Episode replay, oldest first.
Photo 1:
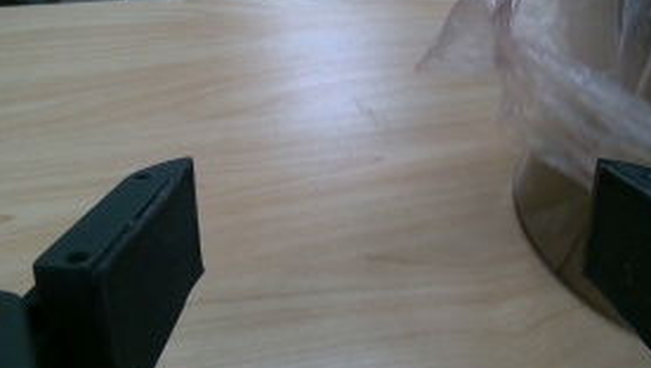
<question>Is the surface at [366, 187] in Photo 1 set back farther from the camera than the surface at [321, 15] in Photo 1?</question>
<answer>No.</answer>
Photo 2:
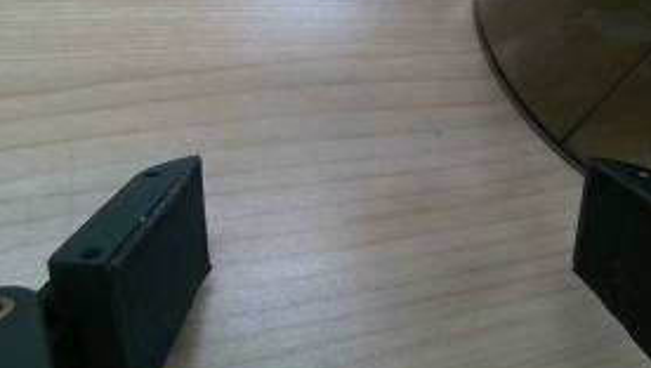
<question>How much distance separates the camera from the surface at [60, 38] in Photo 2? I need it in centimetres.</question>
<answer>13.2</answer>
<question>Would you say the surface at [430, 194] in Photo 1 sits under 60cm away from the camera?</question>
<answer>Yes.</answer>
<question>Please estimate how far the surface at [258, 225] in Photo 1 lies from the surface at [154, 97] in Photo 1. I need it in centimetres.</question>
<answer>11.3</answer>
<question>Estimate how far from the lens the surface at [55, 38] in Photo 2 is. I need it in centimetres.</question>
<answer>13.2</answer>
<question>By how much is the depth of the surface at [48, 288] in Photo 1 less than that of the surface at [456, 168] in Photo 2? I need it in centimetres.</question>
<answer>6.4</answer>
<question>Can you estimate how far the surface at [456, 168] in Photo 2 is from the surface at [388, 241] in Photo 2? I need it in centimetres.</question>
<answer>2.9</answer>
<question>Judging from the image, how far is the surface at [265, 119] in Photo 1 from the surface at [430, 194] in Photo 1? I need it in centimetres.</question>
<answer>10.1</answer>
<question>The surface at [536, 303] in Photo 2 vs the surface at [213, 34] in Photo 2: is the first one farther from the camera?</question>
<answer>No.</answer>
